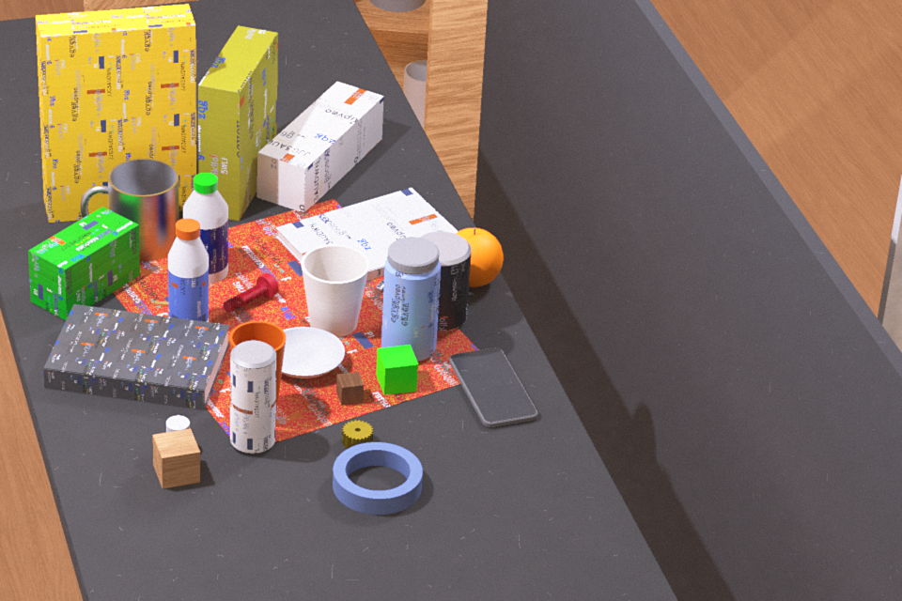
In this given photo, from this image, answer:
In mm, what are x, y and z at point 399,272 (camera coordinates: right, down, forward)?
(-62, -34, 3313)

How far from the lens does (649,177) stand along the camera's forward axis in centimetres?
366.0

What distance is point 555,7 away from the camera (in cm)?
395.1

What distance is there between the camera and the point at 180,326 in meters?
3.379

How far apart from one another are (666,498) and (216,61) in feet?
2.834

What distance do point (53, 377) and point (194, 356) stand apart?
0.568 feet

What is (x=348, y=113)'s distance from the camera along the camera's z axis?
3.725m

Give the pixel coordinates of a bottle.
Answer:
[210, 223]

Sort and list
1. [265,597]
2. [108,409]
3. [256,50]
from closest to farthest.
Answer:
[265,597]
[108,409]
[256,50]

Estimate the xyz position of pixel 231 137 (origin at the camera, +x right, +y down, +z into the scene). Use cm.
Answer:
(-28.6, -21.2, 355.5)

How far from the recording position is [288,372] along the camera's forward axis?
3.328 m

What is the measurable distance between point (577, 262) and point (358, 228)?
514 mm

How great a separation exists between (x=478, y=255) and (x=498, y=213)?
0.889m

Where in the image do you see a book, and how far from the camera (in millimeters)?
(137, 357), 3323 millimeters

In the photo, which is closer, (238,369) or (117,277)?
(238,369)

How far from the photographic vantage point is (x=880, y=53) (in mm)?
5762

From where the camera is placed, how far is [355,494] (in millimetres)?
3141

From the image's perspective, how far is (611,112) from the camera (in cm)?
377.6

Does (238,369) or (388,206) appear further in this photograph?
(388,206)
